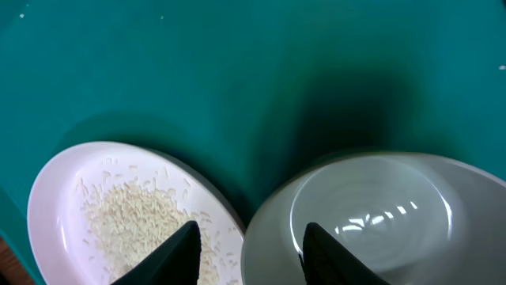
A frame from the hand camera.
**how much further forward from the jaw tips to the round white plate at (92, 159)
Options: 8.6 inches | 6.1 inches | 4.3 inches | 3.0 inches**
3.0 inches

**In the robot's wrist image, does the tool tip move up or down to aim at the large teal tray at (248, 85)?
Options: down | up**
up

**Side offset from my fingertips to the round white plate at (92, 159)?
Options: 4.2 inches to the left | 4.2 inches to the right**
4.2 inches to the left

